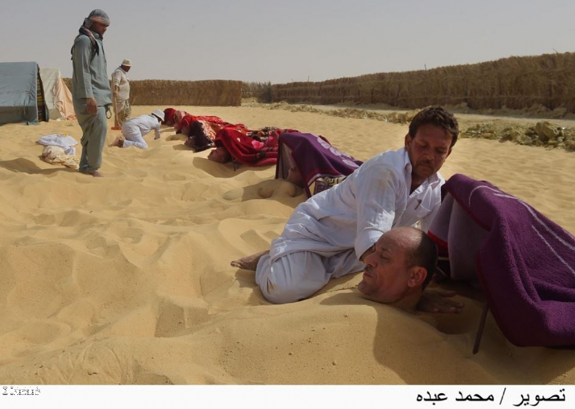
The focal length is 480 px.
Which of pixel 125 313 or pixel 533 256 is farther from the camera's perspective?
pixel 125 313

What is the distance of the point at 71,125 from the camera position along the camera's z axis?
1115 cm

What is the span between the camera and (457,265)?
2.29m

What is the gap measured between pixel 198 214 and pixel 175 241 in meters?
1.06

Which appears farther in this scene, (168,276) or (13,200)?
(13,200)

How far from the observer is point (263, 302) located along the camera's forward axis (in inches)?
96.5

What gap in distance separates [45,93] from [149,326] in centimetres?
1273

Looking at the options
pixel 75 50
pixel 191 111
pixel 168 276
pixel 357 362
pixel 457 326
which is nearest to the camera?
pixel 357 362

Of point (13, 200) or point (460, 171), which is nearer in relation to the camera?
point (13, 200)

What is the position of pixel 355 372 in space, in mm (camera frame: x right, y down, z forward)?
(228, 561, 1606)

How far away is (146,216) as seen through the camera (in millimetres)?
3998

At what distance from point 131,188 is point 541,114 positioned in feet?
42.3

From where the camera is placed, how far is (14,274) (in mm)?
2611

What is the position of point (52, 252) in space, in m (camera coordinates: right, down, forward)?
(-1.37, 0.28, 2.78)

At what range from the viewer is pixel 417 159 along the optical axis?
2277 mm

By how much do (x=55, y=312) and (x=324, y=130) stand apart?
959 cm

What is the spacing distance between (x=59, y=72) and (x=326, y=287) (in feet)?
45.6

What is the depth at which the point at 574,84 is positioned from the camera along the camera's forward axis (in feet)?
44.0

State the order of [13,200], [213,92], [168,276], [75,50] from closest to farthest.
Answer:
[168,276], [13,200], [75,50], [213,92]

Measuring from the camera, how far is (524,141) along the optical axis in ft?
28.0

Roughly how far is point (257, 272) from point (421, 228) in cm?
97

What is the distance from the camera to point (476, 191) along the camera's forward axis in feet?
6.71

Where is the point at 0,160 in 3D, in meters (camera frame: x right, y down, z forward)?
(-3.47, -0.53, 5.79)
